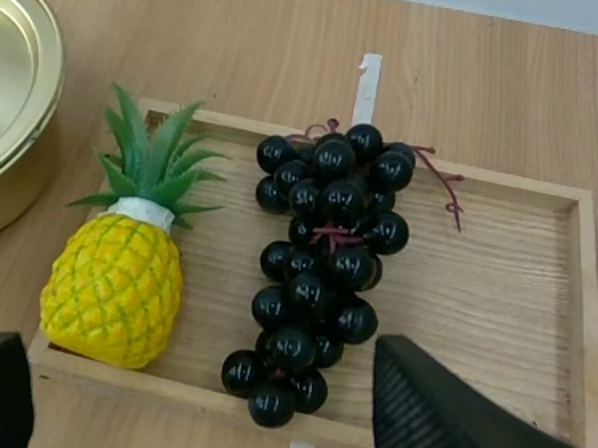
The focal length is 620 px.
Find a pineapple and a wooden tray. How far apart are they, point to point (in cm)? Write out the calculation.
Pineapple: pixel (112, 295), depth ~ 25.7 cm
Wooden tray: pixel (496, 298), depth ~ 32.2 cm
Gap in the image plane ~ 18.3 cm
Depth gap = 32.2 - 25.7 = 6.5 cm
Total distance = sqrt(gap in the image plane**2 + depth gap**2) = sqrt(18.3**2 + 6.5**2) = 19.4 cm
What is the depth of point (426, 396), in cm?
8.8
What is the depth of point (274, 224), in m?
0.339
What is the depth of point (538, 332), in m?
0.314
